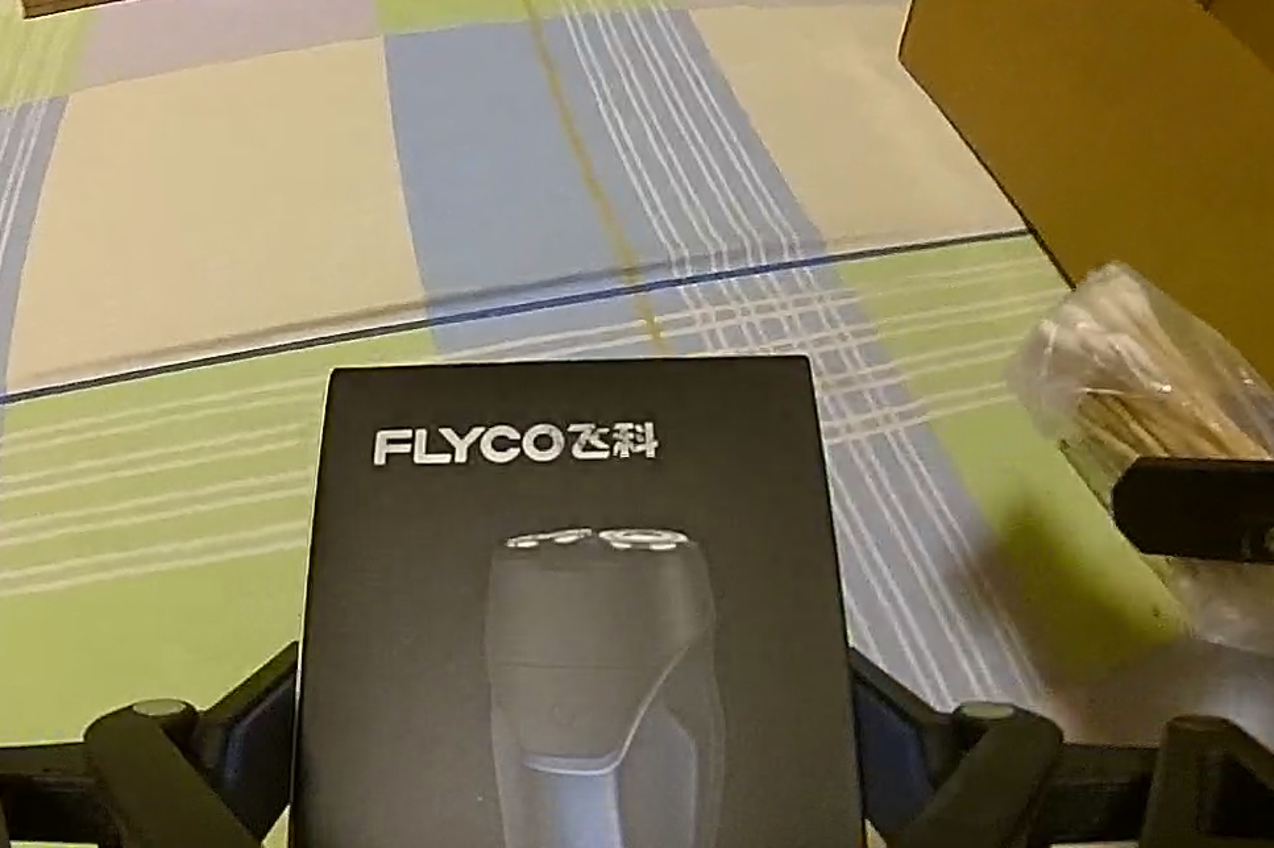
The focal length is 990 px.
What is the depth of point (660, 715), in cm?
12.5
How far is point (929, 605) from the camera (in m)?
0.263
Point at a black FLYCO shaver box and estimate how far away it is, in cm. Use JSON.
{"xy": [576, 697], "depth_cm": 12.6}
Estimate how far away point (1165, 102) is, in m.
0.272
